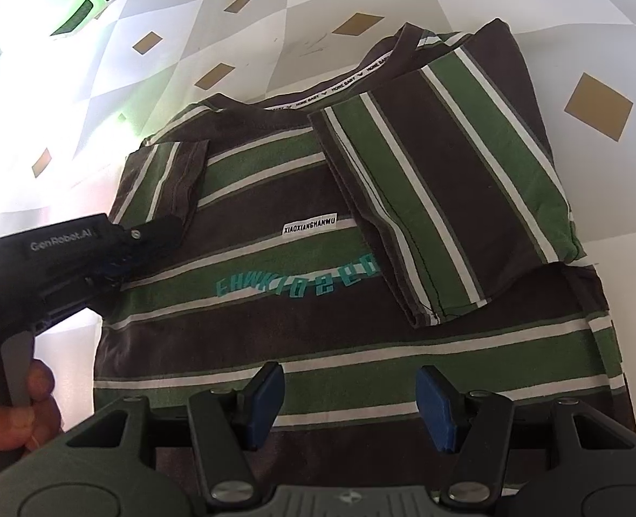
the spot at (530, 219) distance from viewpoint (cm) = 20
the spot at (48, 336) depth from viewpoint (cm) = 36
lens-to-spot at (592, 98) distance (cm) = 21
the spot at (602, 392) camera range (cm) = 16
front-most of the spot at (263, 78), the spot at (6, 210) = spot at (263, 78)
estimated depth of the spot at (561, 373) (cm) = 17
